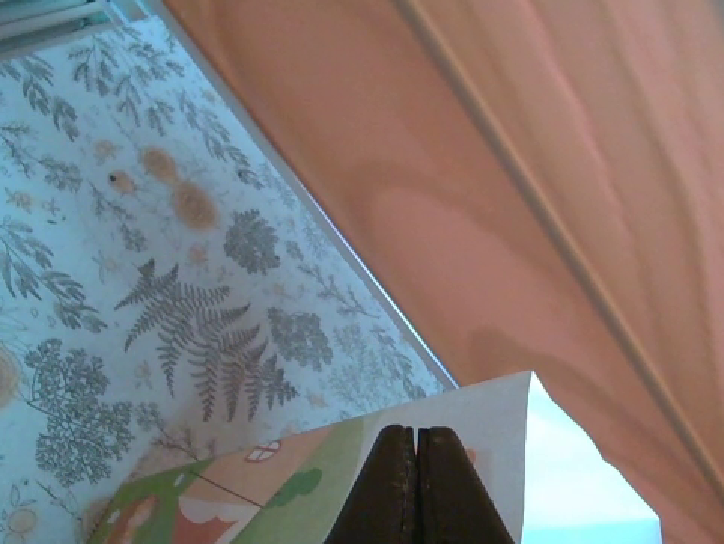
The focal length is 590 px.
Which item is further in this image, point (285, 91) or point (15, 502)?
point (285, 91)

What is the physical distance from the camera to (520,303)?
0.604 m

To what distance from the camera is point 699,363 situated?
1.864ft

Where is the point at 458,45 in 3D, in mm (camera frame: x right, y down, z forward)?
(81, -190, 483)

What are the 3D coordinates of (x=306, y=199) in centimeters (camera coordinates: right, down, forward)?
(-5.4, -7.1, 57.8)

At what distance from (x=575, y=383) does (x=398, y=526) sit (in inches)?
24.59

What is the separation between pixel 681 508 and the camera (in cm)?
68.3

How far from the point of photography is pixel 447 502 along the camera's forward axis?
0.223 feet

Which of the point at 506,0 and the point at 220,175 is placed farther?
the point at 220,175

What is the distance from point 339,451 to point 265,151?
0.388 m

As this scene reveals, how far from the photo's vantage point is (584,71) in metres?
0.458

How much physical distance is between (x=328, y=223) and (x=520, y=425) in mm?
429

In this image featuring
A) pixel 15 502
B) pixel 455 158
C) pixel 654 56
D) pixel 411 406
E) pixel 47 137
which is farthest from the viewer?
pixel 455 158

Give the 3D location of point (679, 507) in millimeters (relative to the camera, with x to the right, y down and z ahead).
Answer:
(380, 282, 683)

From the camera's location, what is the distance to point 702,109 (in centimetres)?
44.1

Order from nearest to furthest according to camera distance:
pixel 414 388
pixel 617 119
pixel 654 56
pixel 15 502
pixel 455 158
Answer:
pixel 15 502
pixel 654 56
pixel 617 119
pixel 455 158
pixel 414 388

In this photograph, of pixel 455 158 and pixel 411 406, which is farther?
pixel 455 158

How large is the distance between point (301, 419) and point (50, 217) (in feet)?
0.758

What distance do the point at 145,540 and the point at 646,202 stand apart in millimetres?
452

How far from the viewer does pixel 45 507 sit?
32.3 centimetres

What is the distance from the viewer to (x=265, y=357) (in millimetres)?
469

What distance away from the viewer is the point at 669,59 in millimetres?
430

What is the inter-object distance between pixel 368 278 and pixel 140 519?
34.5 cm
